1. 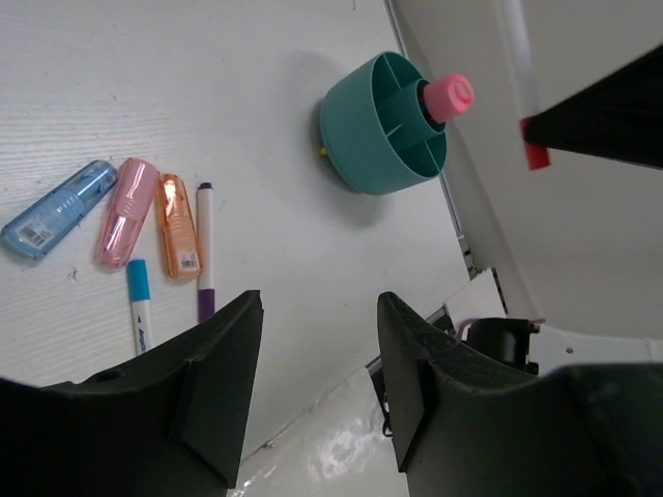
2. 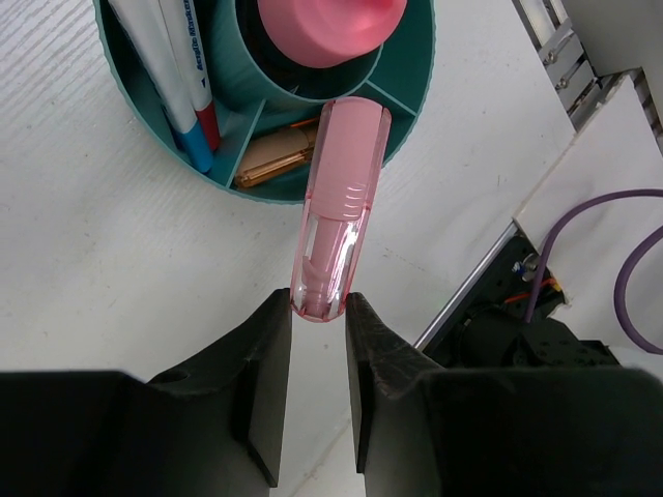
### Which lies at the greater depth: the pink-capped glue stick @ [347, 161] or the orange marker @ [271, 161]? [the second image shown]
The orange marker.

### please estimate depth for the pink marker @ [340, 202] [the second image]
137 millimeters.

